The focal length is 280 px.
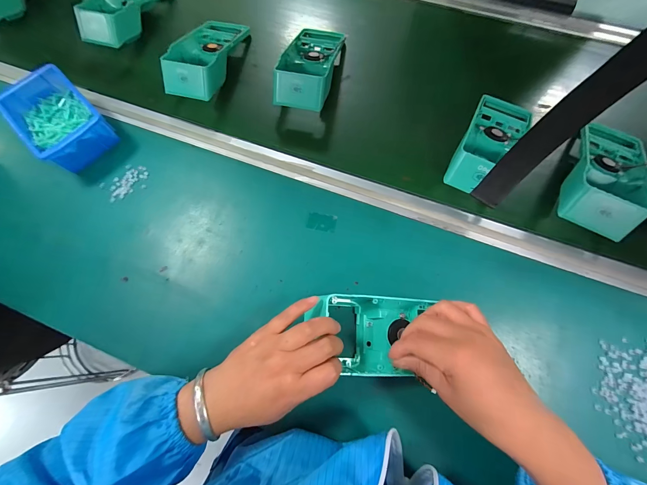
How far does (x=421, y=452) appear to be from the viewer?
287 mm

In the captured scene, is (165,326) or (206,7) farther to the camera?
(206,7)

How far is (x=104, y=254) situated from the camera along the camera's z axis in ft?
1.255

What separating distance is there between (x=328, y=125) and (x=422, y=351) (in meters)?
0.358

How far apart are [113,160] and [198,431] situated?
1.308 feet

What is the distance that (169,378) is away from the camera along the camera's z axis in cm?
29.6

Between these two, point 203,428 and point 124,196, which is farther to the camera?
point 124,196

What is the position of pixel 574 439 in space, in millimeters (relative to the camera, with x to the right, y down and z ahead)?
(190, 150, 212)

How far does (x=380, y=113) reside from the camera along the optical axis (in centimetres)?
71.0

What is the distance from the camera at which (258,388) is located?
24.7 centimetres

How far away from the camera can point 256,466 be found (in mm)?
265

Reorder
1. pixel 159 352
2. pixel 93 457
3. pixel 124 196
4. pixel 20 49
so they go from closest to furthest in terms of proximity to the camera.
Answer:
1. pixel 93 457
2. pixel 159 352
3. pixel 124 196
4. pixel 20 49

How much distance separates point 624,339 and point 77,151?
0.748m

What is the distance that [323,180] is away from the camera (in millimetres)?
407

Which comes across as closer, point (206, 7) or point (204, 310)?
point (204, 310)

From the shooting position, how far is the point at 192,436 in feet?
0.811

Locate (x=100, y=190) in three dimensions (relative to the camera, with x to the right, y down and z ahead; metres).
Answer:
(-0.331, -0.077, 0.416)

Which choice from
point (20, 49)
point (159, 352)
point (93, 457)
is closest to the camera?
point (93, 457)

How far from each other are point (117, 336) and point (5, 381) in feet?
1.784

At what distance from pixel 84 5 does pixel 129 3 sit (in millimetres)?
76

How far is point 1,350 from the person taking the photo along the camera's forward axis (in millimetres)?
534

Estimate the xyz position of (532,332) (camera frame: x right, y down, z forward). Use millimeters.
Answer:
(247, 106, 330)

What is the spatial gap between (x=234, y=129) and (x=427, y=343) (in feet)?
1.364
